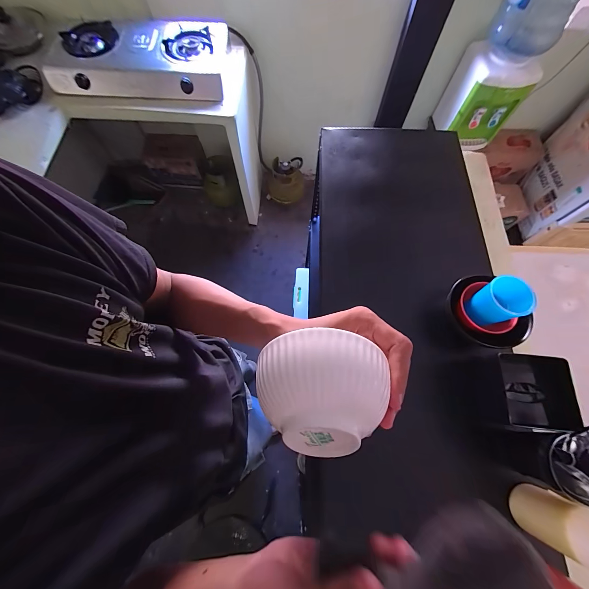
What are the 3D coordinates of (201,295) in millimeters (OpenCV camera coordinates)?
(-133, 1, 369)

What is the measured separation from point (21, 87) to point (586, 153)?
267.9cm

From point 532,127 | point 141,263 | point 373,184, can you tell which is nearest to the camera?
point 141,263

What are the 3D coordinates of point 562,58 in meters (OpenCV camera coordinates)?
(1.165, -1.024, 1.123)

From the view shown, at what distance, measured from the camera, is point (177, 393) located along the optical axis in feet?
0.983

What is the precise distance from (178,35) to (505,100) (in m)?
1.487

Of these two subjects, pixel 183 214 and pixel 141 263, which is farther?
pixel 183 214

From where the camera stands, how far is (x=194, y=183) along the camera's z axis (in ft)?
6.271

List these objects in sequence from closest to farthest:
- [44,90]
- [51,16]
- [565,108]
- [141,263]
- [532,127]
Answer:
[141,263], [44,90], [51,16], [565,108], [532,127]

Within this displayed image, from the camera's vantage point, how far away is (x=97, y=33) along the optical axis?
1092 mm

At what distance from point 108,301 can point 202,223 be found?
5.816ft

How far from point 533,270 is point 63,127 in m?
1.908

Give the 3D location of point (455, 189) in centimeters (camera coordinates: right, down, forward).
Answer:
(41.3, -27.1, 66.5)

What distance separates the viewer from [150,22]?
112.7cm

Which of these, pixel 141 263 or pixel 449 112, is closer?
pixel 141 263

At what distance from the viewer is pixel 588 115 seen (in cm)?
131.8

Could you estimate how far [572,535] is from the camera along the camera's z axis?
0.350m

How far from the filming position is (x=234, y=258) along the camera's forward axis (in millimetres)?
1820

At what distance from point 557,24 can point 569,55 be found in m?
0.248

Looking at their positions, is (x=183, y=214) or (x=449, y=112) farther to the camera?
(x=183, y=214)

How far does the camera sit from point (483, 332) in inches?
19.60

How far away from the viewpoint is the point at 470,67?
1210 mm

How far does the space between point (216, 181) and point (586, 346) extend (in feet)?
6.232
